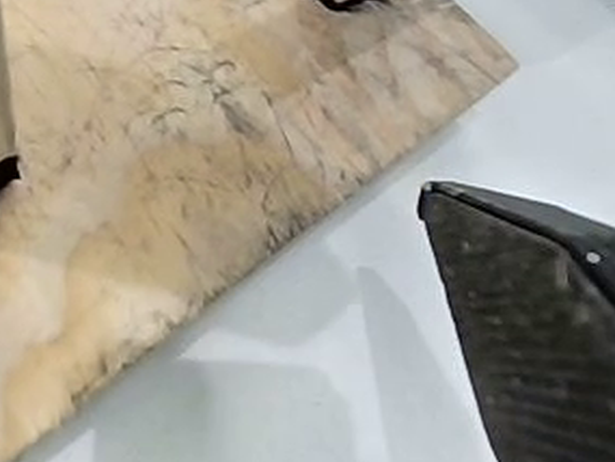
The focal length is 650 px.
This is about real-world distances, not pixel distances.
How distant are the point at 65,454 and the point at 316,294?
5.5 centimetres

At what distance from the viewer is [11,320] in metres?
0.10

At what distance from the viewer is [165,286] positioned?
10.7 centimetres

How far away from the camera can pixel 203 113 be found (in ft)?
0.38

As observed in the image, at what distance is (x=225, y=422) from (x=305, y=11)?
0.09m

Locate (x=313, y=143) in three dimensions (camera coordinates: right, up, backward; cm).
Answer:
(0.1, 1.8, -13.4)

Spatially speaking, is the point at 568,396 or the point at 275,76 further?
the point at 275,76

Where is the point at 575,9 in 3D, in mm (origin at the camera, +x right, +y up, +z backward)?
(80, 68, -215)

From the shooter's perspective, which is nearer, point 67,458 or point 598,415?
point 598,415

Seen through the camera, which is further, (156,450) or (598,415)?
(156,450)

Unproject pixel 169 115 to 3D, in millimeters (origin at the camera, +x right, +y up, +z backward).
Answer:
(-24, 20, -110)

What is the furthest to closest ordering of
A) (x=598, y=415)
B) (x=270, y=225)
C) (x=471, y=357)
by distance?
(x=270, y=225) → (x=471, y=357) → (x=598, y=415)

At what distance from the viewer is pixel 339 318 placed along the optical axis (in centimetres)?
13.4

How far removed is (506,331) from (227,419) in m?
0.05

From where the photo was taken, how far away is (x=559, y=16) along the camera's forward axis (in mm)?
209

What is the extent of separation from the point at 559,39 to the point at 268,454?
15.0cm

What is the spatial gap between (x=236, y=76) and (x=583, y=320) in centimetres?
7.7

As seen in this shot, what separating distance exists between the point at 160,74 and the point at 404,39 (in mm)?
69

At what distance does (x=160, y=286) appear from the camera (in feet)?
0.35

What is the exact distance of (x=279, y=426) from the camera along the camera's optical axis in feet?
0.40

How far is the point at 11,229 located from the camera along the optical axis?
100 mm

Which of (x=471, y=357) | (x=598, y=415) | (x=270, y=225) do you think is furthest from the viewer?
(x=270, y=225)

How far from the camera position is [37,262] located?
101 mm
